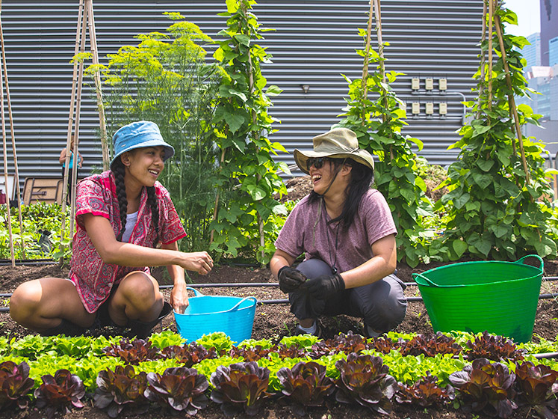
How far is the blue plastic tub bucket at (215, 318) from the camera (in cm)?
229.3
